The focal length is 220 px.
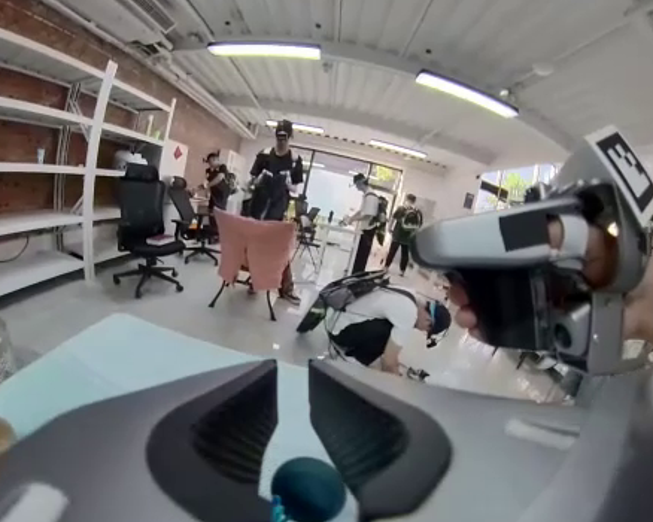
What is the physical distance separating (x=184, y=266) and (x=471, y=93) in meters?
3.652

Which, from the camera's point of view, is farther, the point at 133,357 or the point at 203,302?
the point at 203,302

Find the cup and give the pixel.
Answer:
(306, 492)

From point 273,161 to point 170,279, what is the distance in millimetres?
1482

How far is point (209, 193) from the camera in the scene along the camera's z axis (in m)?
3.349

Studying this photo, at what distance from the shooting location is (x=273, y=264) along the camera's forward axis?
66.38 inches

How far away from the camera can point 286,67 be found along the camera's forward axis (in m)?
2.531

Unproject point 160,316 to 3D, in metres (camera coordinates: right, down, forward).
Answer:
(-1.244, 0.438, 1.408)

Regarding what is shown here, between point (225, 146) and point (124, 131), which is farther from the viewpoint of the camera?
point (225, 146)

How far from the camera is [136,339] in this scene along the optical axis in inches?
15.85

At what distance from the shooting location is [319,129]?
13.268 ft

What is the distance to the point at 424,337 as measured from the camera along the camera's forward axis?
2.292 metres

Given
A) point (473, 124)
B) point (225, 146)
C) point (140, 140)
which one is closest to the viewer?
point (140, 140)

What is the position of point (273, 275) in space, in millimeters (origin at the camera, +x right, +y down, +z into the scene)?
(-411, 113, 1719)

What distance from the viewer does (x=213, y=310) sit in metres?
1.737

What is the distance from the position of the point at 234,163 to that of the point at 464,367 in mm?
5245

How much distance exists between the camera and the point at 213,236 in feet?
8.999

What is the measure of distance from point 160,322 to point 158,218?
1.109m
